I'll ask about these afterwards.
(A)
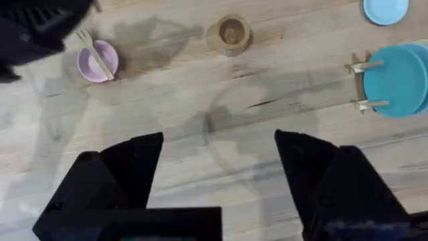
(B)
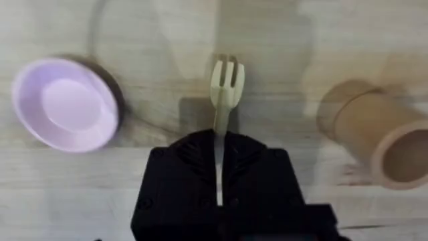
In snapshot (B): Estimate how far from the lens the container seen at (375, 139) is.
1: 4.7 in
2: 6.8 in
2
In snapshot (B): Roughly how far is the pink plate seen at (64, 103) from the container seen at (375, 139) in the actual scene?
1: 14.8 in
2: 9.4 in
2
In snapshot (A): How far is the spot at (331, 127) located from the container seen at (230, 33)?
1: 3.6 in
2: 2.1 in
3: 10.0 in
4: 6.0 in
3
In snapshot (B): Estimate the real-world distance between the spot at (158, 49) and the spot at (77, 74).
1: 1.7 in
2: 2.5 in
2
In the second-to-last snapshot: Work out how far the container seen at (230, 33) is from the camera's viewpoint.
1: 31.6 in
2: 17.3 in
2
